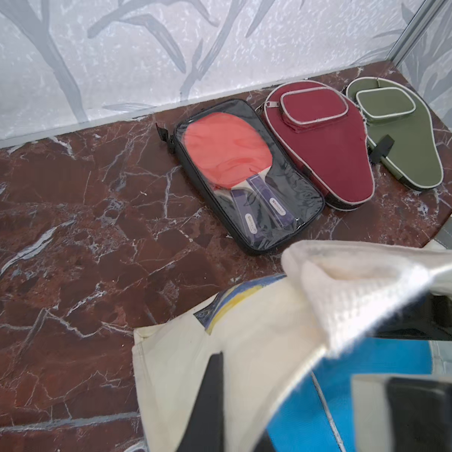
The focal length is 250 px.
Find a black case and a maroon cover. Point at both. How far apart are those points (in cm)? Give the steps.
Black case: pixel (304, 201), depth ≈ 42.7 cm
Maroon cover: pixel (314, 118), depth ≈ 49.0 cm
Difference in the image plane ≈ 16.1 cm
Depth difference = 49.0 - 42.7 = 6.3 cm
Straight-line distance = √(difference in the image plane² + depth difference²) = √(16.1² + 6.3²) = 17.3 cm
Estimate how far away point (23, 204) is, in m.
0.39
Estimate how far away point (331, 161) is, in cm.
46.6
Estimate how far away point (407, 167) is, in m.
0.52
